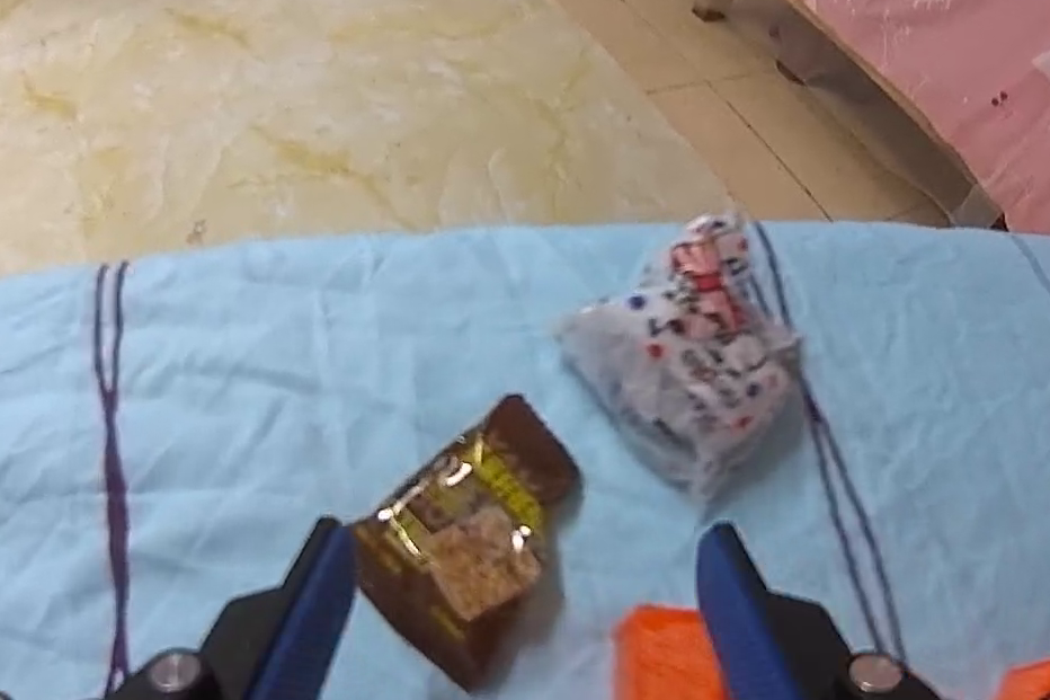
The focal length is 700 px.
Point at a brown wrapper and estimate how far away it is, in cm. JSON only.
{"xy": [454, 548], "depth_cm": 15.3}
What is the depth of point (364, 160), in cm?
122.9
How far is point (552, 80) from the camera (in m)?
1.419
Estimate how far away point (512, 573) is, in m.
0.150
